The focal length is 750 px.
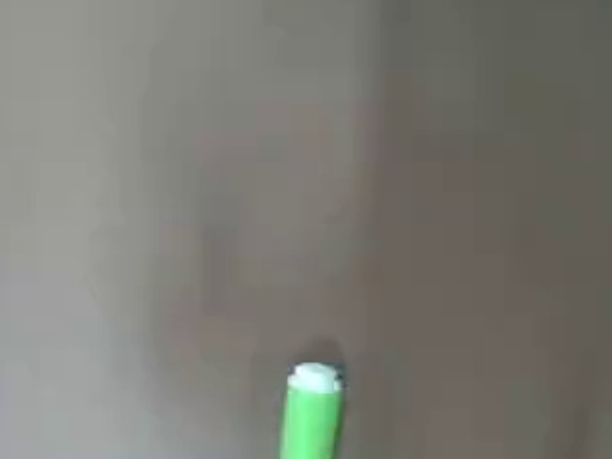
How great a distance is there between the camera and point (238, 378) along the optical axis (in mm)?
192

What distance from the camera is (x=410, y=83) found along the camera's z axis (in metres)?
0.185

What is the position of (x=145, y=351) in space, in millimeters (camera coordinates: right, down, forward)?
(-41, 32, 192)

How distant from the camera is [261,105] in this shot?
18.7cm

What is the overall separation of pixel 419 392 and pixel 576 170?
6.8cm

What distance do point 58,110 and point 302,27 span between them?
0.064 metres

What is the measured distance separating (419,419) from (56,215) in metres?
0.106

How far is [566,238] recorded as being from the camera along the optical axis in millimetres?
185

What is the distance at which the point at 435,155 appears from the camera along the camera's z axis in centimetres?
18.6

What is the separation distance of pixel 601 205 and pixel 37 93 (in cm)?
14.2

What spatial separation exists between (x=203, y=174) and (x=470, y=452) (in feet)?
0.322

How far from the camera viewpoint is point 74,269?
192 mm

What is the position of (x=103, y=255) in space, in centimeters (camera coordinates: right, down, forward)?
(-5.1, 0.7, 19.1)

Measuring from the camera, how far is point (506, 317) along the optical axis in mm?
187

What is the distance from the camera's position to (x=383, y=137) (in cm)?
18.6

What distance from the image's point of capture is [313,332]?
7.47 inches

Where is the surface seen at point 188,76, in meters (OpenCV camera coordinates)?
(-0.029, -0.037, 0.188)

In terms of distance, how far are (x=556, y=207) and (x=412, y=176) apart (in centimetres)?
3.7
